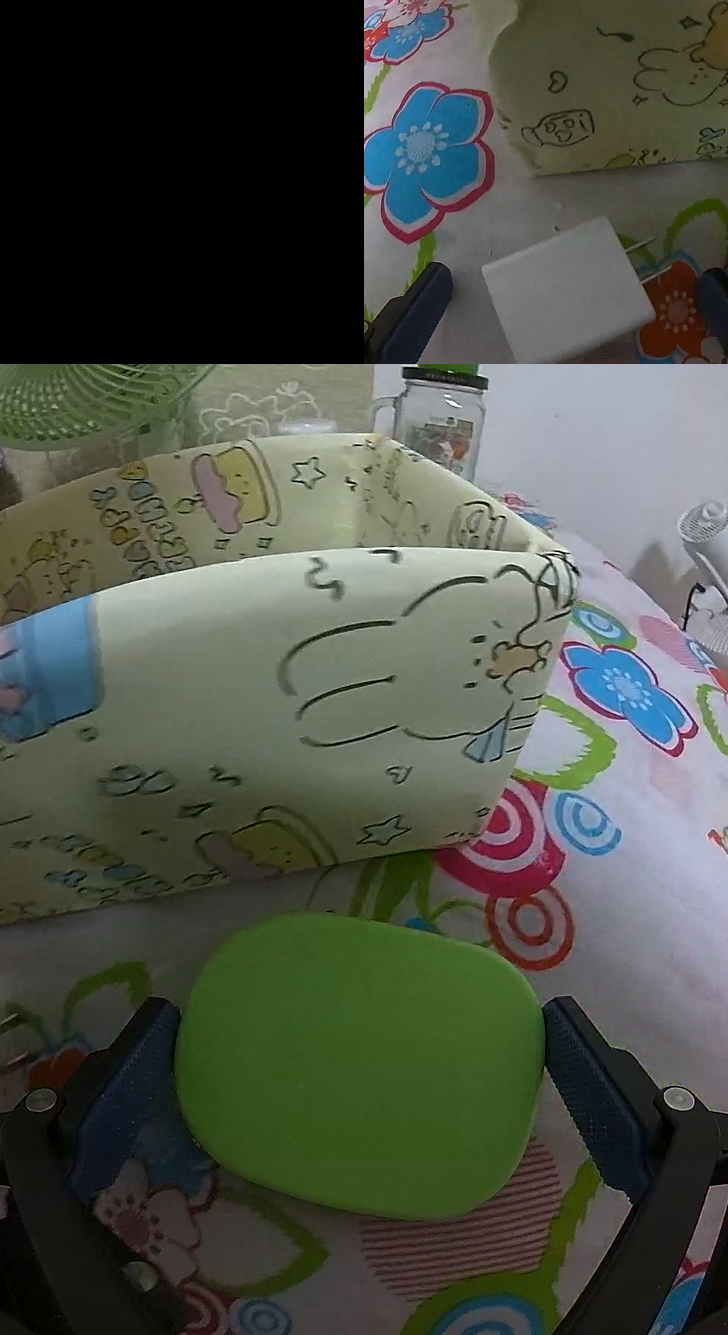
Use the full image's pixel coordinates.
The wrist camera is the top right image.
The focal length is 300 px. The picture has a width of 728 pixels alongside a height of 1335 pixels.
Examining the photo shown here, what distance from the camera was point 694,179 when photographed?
12.5cm

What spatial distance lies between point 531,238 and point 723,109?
0.09m

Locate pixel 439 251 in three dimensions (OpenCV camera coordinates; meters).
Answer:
(-0.046, 0.029, 0.122)

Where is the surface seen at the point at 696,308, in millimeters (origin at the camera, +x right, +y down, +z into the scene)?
(58, 51, 101)

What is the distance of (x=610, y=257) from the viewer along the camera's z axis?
90 mm

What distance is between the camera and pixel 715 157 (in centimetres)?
11.9

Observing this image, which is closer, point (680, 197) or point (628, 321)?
point (628, 321)

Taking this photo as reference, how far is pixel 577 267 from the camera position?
3.56 inches

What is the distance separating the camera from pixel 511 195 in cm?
13.1

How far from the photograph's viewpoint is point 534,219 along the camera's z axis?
125 mm

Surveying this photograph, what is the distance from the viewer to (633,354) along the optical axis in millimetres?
96

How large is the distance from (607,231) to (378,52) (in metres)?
0.22

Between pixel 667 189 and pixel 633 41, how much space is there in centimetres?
7.9

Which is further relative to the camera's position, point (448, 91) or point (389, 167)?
point (448, 91)

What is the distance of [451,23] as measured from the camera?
0.658 feet

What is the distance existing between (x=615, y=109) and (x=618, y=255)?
1.77 inches

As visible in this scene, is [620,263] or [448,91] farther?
[448,91]
